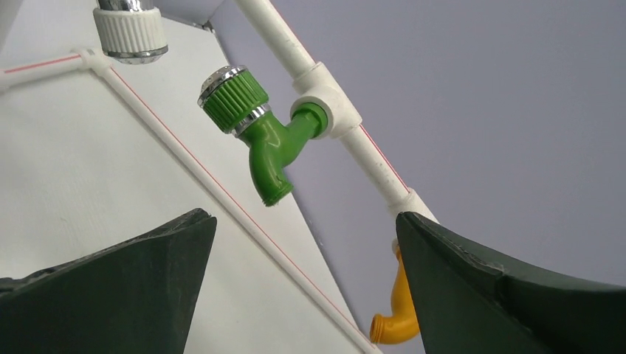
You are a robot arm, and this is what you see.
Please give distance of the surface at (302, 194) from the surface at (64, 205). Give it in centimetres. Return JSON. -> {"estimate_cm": 52}
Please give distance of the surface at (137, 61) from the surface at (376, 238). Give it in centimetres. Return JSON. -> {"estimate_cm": 65}
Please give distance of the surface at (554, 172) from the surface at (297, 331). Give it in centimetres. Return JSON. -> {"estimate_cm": 56}
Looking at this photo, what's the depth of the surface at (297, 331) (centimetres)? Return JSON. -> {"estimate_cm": 64}
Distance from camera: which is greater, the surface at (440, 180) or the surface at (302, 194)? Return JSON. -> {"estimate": "surface at (302, 194)"}
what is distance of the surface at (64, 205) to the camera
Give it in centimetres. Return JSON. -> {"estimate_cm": 43}
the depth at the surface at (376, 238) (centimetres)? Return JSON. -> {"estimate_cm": 75}
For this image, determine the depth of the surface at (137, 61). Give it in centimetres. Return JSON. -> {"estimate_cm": 20}
